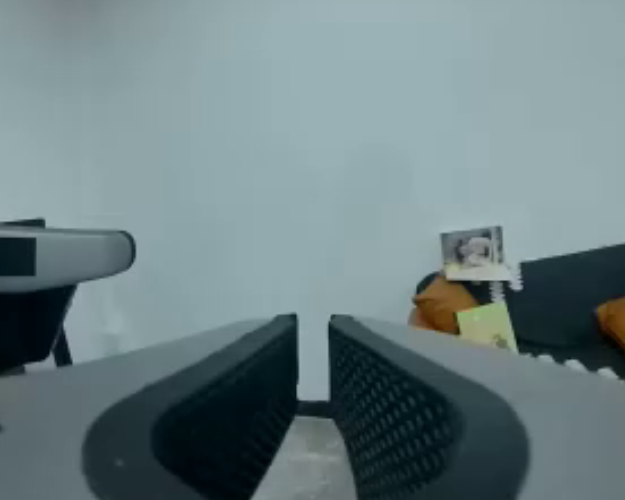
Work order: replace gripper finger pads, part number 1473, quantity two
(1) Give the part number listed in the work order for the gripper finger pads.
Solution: 1473
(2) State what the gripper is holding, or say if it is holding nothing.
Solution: nothing
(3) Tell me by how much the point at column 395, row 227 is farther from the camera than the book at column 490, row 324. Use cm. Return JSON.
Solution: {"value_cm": 27.5}
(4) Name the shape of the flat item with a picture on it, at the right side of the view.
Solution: rectangular
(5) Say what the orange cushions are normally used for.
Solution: resting or leaning on
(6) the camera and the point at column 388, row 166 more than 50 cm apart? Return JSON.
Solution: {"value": true}
